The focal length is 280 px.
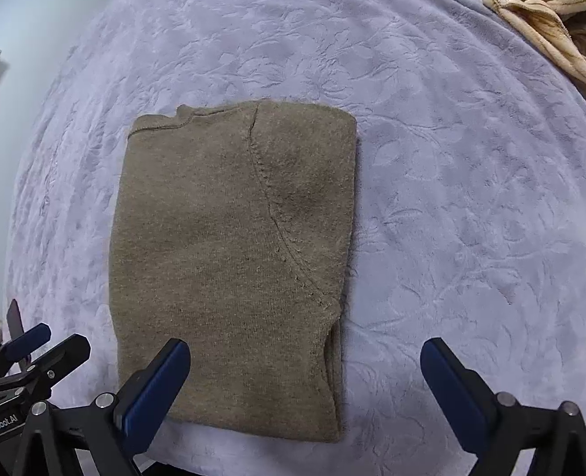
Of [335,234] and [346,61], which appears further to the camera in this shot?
[346,61]

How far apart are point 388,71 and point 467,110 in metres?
0.078

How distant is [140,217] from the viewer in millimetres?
200

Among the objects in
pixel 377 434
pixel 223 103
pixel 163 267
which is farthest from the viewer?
pixel 223 103

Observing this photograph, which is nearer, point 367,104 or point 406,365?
point 406,365

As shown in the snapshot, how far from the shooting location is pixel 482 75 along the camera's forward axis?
18.3 cm

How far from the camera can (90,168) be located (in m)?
0.295

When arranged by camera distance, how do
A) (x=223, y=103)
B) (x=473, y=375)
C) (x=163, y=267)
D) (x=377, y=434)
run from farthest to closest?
1. (x=223, y=103)
2. (x=163, y=267)
3. (x=377, y=434)
4. (x=473, y=375)

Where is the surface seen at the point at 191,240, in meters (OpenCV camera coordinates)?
(-0.074, 0.001, 0.192)

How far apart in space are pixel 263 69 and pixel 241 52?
0.052 metres

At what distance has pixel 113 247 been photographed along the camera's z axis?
0.634 feet

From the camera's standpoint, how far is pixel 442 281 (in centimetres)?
16.7

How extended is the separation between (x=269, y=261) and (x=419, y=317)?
0.108 metres

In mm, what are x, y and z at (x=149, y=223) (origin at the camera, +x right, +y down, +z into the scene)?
(-115, -13, 201)

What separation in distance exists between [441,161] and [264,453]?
26.4 centimetres

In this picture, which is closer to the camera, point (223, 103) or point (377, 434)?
point (377, 434)

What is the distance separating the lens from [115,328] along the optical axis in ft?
0.592

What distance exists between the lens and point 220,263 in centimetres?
18.2

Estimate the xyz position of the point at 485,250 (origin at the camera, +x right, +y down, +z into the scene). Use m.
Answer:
(0.137, 0.006, 0.163)

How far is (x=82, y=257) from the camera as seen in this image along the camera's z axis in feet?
0.867

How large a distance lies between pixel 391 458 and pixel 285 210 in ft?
0.646

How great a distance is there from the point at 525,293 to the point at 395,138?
0.155 m

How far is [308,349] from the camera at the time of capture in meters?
0.155
